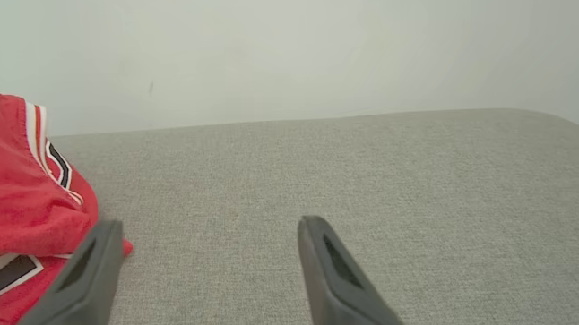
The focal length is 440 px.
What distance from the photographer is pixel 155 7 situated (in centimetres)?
58.6

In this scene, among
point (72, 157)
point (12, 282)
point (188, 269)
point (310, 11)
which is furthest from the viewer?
point (310, 11)

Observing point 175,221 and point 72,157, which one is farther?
point 72,157

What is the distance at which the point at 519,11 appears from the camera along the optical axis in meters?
0.639

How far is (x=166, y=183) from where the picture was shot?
353 millimetres

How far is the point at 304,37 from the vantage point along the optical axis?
62.3cm

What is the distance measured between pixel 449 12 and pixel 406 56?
72 mm

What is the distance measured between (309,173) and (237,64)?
1.021 ft

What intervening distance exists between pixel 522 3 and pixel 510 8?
0.049 feet

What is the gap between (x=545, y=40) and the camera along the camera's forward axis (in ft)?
2.162

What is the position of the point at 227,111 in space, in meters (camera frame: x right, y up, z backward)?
(-0.093, 0.076, -0.657)

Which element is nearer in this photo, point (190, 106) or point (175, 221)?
point (175, 221)

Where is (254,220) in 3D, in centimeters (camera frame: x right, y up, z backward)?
(-2.5, -4.1, -30.7)

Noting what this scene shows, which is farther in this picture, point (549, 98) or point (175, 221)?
point (549, 98)

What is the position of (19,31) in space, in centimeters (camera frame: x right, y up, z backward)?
(-36.9, 18.2, -57.9)

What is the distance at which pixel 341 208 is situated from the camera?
12.75 inches

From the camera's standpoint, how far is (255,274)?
0.864ft

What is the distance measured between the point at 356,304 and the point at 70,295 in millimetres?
56

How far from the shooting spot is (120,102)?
63.5cm

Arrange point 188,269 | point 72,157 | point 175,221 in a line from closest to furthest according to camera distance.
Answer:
1. point 188,269
2. point 175,221
3. point 72,157

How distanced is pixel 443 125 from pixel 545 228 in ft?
0.580

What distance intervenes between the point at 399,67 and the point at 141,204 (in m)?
0.451

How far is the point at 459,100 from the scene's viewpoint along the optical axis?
2.244 ft
